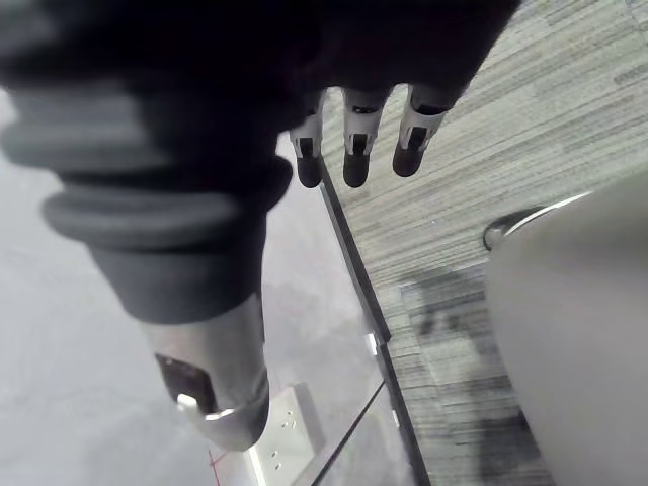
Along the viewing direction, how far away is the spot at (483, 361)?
592 millimetres
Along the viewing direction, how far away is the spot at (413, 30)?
58 millimetres
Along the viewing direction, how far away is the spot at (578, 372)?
105 millimetres
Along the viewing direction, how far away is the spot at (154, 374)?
238 millimetres
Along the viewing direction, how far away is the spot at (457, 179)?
613 millimetres
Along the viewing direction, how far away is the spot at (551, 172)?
542 millimetres
